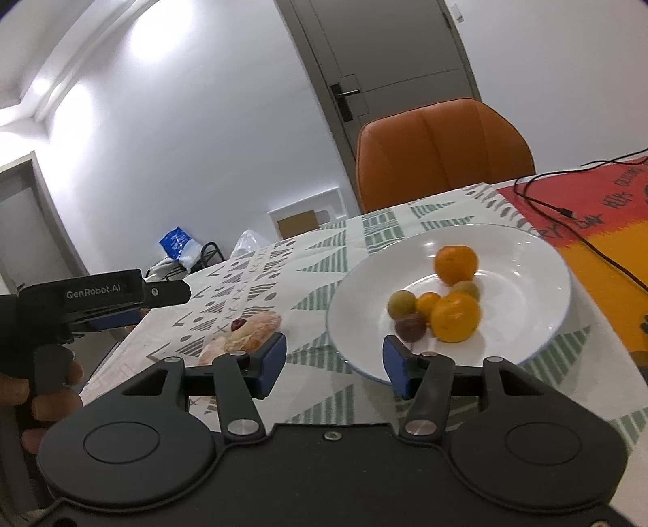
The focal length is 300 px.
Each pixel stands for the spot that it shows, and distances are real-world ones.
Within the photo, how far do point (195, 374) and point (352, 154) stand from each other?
170.7 cm

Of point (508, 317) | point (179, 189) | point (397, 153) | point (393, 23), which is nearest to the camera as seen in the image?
point (508, 317)

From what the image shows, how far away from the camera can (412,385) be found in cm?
8.8

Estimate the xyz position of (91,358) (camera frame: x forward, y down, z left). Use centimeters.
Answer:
(195.7, 81.1, 215.7)

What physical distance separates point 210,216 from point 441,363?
2048 mm

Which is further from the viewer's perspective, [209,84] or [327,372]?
[209,84]

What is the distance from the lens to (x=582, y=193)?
340 mm

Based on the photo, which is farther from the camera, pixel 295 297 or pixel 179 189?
pixel 179 189

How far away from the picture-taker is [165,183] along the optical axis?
181.0 centimetres

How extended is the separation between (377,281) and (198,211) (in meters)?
1.905

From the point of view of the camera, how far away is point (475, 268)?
257 millimetres

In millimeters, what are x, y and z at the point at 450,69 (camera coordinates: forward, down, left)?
(1329, -1107, -655)

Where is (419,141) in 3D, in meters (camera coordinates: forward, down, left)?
(0.723, -0.332, -0.226)

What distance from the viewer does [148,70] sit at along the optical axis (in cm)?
141.0

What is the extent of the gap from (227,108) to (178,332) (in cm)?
160.9

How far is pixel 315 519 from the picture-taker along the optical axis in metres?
0.034

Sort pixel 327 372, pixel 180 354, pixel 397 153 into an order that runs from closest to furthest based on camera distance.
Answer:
pixel 327 372, pixel 180 354, pixel 397 153

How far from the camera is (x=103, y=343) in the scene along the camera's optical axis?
2.155 meters

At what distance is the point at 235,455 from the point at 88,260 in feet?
10.175

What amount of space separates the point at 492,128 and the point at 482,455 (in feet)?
2.700

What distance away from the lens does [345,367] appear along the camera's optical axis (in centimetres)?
24.6

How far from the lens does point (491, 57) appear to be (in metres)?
1.025
